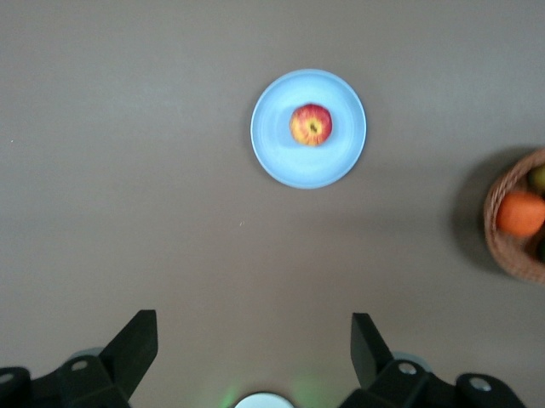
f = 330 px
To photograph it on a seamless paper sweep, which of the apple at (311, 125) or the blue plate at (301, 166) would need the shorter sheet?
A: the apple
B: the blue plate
A
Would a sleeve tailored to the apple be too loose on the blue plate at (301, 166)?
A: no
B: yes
A
